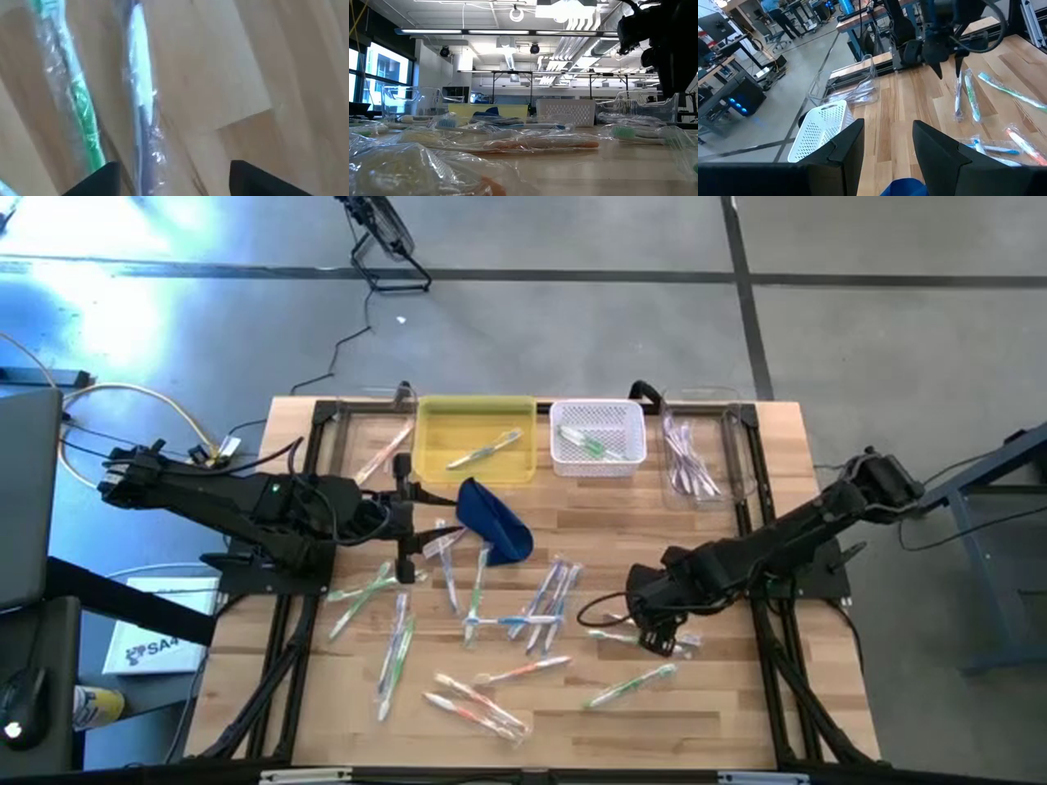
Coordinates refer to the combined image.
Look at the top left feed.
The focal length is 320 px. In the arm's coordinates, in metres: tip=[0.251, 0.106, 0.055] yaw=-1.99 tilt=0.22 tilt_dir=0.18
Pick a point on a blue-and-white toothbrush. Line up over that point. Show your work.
Blue-and-white toothbrush: pixel (141, 68)
Going straight down, the gripper lands at: (184, 130)
Offset right in the picture ≈ -0.023 m
Offset up in the picture ≈ 0.034 m
Picture right, in the arm's axes = (cos(yaw), sin(yaw)) = (cos(-1.99), sin(-1.99)) = (-0.407, -0.913)
Picture up, in the arm's axes = (-sin(yaw), cos(yaw)) = (0.913, -0.407)
Move = offset right · picture right + offset up · picture up = -0.023 · (-0.407, -0.913) + 0.034 · (0.913, -0.407) = (0.040, 0.007) m
Goal = tip + move = (0.251, 0.106) + (0.040, 0.007) = (0.291, 0.113) m
Length of the move = √(0.040² + 0.007²) = 0.041 m
Lined up before the move (within 0.02 m)? 0.041 ≥ 0.02, so no
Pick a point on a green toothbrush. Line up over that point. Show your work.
Green toothbrush: pixel (66, 59)
Going straight down, the gripper lands at: (184, 130)
Offset right in the picture ≈ -0.062 m
Offset up in the picture ≈ 0.038 m
Picture right, in the arm's axes = (cos(yaw), sin(yaw)) = (cos(-1.99), sin(-1.99)) = (-0.407, -0.913)
Picture up, in the arm's axes = (-sin(yaw), cos(yaw)) = (0.913, -0.407)
Move = offset right · picture right + offset up · picture up = -0.062 · (-0.407, -0.913) + 0.038 · (0.913, -0.407) = (0.060, 0.041) m
Goal = tip + move = (0.251, 0.106) + (0.060, 0.041) = (0.311, 0.147) m
Length of the move = √(0.060² + 0.041²) = 0.073 m
Lined up before the move (within 0.02 m)? 0.073 ≥ 0.02, so no
